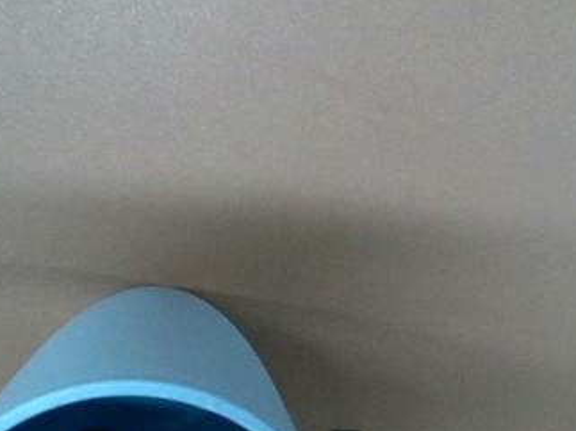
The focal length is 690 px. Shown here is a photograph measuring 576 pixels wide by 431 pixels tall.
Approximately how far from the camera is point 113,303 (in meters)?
0.193

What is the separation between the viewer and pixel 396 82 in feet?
0.710

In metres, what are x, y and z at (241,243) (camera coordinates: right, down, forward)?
(-0.015, 0.009, 0.220)

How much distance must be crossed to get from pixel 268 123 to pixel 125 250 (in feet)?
0.197

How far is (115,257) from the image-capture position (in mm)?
217

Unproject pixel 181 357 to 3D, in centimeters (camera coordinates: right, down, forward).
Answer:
(-2.1, 2.8, 13.8)

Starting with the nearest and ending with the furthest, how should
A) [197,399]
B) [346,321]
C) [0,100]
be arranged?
1. [197,399]
2. [0,100]
3. [346,321]

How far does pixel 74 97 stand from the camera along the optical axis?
0.205m

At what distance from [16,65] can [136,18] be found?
1.50 inches

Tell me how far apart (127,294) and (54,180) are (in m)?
0.042

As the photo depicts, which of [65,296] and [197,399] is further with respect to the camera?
[65,296]

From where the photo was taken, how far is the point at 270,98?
0.213 metres

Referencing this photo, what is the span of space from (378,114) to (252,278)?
6.6cm

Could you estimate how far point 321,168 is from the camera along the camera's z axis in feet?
0.719

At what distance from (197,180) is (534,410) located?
0.469ft

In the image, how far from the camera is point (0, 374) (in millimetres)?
219

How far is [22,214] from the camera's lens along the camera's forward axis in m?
0.211

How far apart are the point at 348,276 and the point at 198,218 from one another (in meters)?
0.052

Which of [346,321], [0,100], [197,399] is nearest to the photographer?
[197,399]

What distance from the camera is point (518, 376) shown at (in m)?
0.243

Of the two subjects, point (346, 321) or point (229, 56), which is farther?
point (346, 321)

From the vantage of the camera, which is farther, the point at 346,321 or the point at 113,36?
the point at 346,321

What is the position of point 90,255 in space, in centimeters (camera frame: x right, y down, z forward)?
(-6.2, 1.3, 21.6)
